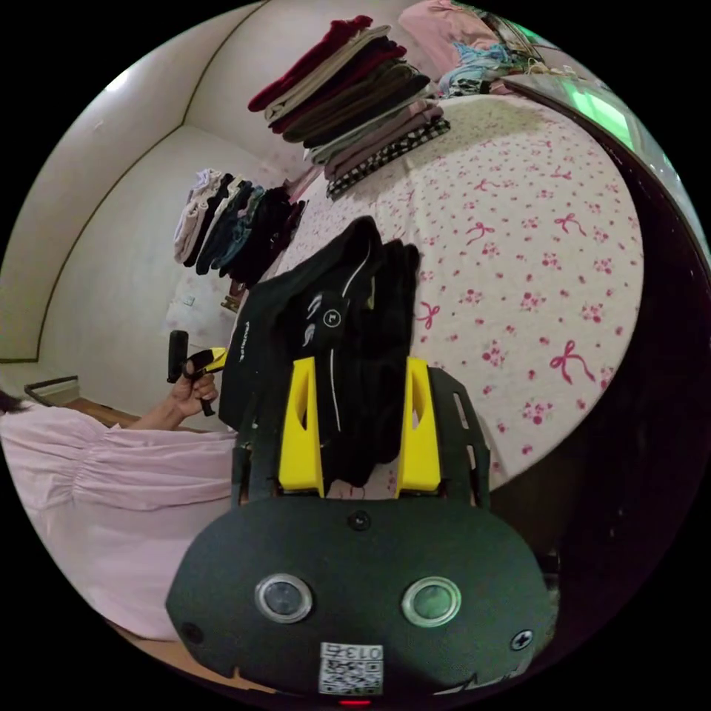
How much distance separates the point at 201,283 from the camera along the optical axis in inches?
80.78

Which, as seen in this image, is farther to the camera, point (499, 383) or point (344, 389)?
point (344, 389)

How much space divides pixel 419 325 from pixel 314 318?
0.116m

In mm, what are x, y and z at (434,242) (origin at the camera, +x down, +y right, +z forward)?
(-152, 102, 230)

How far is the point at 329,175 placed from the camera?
0.463 meters

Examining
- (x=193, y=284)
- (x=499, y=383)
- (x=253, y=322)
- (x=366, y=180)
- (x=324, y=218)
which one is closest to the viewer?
(x=499, y=383)

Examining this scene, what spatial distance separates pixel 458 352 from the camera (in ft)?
0.585

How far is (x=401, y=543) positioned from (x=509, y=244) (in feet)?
0.826

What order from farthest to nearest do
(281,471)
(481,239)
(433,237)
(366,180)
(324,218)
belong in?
1. (324,218)
2. (366,180)
3. (433,237)
4. (481,239)
5. (281,471)

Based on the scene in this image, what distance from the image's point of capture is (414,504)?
0.048 metres

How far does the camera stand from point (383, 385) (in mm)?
200

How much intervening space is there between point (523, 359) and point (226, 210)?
0.937 meters

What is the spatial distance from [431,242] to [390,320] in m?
0.125

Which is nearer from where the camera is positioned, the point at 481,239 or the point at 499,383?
the point at 499,383

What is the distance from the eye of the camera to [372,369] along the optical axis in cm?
20.5

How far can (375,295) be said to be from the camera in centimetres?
23.5

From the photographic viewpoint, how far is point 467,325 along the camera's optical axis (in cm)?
17.8

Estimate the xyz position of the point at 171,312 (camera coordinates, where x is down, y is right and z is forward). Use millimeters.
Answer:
(-564, -2134, 1813)

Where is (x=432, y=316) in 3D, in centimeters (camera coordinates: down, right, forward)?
(-4.7, 8.2, 20.7)

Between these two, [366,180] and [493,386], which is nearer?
[493,386]

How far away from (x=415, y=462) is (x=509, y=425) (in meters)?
0.119

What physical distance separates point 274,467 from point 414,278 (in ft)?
0.793

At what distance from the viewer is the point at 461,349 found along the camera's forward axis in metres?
0.177
